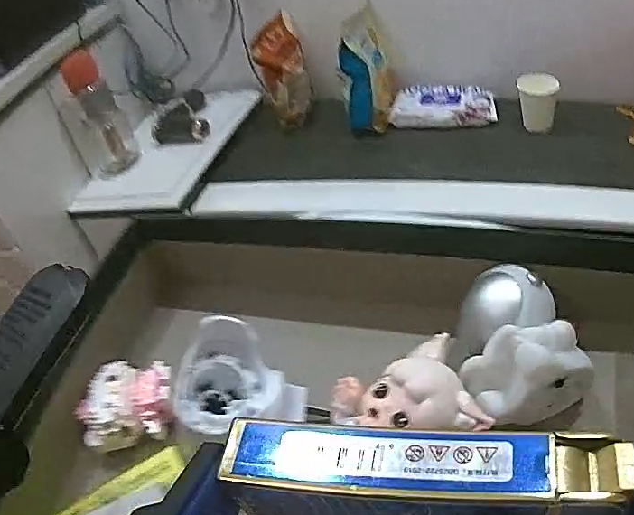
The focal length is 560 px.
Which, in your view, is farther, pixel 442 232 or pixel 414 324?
pixel 414 324

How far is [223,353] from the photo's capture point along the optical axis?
23.5 cm

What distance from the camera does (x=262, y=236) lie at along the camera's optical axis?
291mm

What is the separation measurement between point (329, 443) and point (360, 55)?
0.90 m

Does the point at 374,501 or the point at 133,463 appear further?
the point at 133,463

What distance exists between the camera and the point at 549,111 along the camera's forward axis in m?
0.89

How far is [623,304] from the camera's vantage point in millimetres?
227

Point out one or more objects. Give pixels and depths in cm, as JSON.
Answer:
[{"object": "doll", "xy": [414, 397], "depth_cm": 19.5}, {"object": "silver helmet", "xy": [508, 303], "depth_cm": 21.5}, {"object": "remote", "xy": [16, 334], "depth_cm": 15.7}]

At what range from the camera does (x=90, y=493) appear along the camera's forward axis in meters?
0.25

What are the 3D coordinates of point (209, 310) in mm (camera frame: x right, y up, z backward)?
(-64, -30, -322)

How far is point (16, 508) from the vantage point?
0.739 feet

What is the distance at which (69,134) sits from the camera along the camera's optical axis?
3.480 ft

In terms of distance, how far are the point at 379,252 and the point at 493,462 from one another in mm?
180

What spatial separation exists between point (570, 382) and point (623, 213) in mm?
642

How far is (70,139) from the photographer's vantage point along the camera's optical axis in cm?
106.6

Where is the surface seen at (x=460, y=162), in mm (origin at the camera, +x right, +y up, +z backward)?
(234, 161, -901)

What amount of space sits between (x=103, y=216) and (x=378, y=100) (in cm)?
56.6

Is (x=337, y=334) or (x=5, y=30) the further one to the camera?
(x=5, y=30)
